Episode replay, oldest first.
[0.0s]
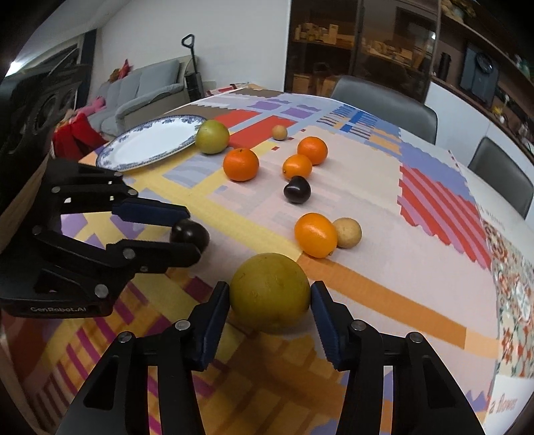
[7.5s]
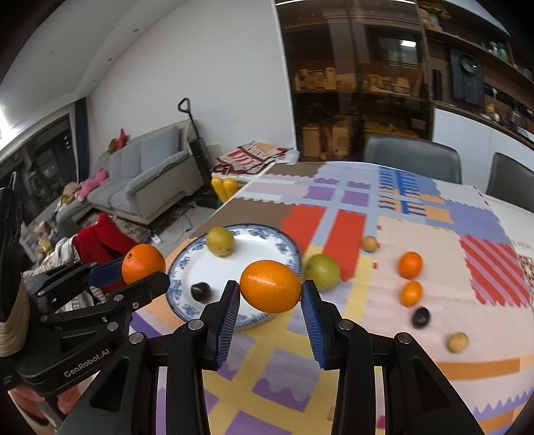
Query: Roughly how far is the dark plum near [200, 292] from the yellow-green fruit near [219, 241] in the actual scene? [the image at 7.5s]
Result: Approximately 0.089 metres.
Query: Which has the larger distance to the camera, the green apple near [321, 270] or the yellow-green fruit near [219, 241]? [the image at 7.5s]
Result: The yellow-green fruit.
